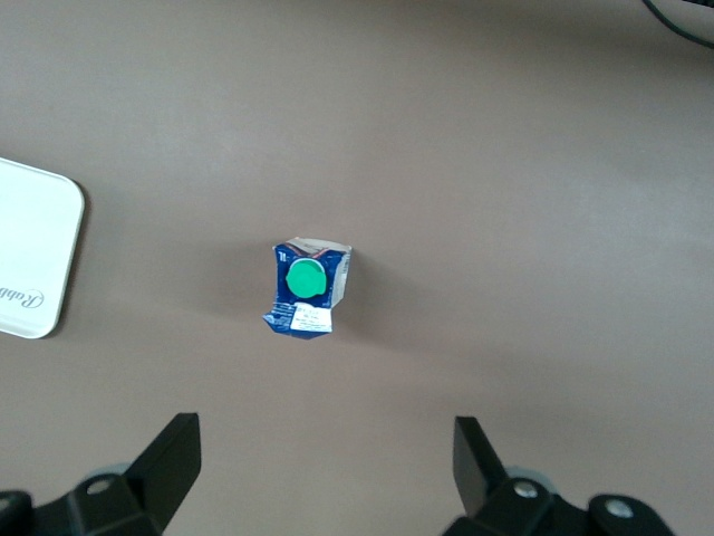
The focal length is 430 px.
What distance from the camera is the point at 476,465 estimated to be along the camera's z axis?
11.7 centimetres

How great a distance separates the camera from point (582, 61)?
541 mm

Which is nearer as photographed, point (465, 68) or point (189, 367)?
point (465, 68)

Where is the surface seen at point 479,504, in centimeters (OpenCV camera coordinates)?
(3.3, 6.4, 11.7)

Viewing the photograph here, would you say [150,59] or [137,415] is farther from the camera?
[137,415]

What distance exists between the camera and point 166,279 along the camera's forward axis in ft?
1.872

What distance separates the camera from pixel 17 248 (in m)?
0.561

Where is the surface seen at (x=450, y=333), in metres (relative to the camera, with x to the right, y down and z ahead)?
(0.120, 0.085, 0.576)

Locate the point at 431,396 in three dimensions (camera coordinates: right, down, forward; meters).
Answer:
(0.097, 0.173, 0.585)

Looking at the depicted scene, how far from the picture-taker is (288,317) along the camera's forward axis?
37.9cm

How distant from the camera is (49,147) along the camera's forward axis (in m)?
0.554

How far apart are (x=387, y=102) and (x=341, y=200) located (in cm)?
13.7

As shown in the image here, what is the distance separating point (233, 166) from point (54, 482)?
1.667 ft

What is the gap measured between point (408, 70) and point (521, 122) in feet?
0.518

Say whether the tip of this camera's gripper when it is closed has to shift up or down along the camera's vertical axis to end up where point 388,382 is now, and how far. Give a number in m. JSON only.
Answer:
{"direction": "down", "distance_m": 0.092}

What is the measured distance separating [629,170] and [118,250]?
67.6cm

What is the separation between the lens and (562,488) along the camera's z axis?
59.8 cm

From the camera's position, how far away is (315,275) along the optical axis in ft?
1.226

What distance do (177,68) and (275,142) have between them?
153mm

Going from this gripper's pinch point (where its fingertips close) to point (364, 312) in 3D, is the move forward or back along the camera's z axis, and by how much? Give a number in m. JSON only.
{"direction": "forward", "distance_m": 0.410}

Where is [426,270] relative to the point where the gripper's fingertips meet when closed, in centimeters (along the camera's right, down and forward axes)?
(9.9, -5.8, 40.4)

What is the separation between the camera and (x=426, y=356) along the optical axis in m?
0.580

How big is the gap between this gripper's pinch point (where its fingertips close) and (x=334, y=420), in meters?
0.451

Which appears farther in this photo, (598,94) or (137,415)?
(137,415)

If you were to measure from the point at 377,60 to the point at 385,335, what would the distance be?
353 millimetres
